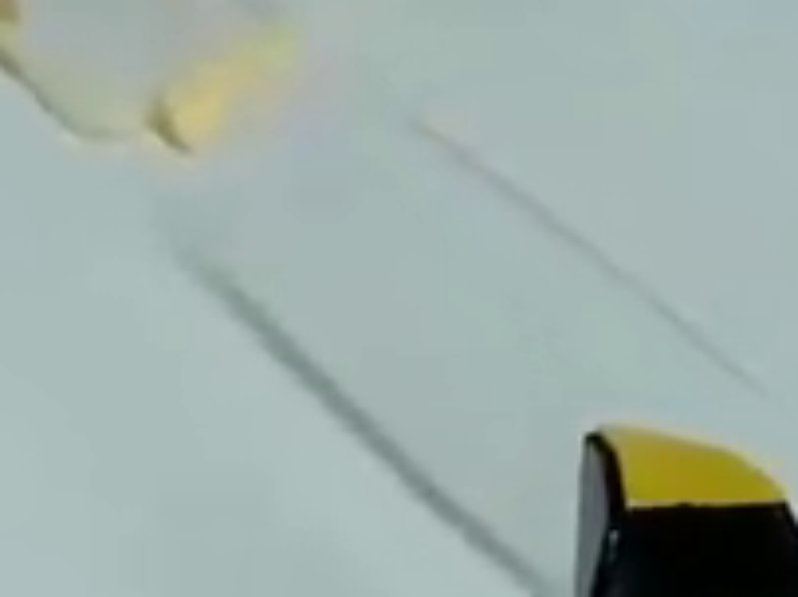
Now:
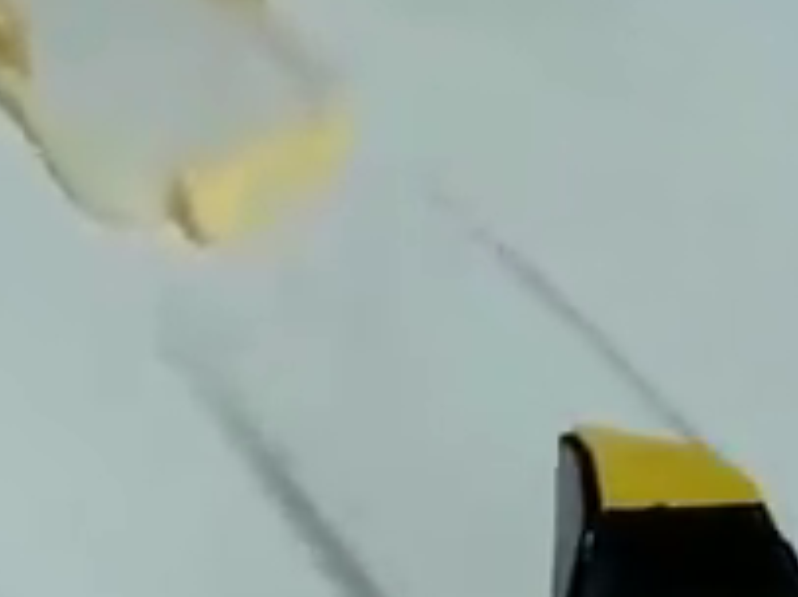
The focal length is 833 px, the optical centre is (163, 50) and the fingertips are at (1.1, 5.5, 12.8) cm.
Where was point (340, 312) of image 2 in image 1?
[314, 200]
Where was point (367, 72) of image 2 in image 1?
out of view
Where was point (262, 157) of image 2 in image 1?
[227, 78]
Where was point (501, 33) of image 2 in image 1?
out of view
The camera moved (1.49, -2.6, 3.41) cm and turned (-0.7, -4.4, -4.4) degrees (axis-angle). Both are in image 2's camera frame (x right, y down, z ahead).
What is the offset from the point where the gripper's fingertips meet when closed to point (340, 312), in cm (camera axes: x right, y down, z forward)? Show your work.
Same point in image 1: (314, 200)
Lens distortion: too large to triangulate
Depth ≈ 23.1 cm
Right of the camera ≈ 5.2 cm
Down from the camera ≈ 7.7 cm
Offset = (right, down, depth) - fingertips = (5.2, 7.7, 23.1) - (1.1, 5.5, 12.8) = (4.1, 2.2, 10.3) cm
Between the fingers? no
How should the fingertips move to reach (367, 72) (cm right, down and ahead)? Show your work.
Same point in image 1: out of view, so can't triangulate
Depth ≈ 31.8 cm
Right of the camera ≈ 8.0 cm
Down from the camera ≈ 0.9 cm
Offset = (right, down, depth) - fingertips = (8.0, 0.9, 31.8) - (1.1, 5.5, 12.8) = (6.9, -4.6, 19.0) cm
Between the fingers? no
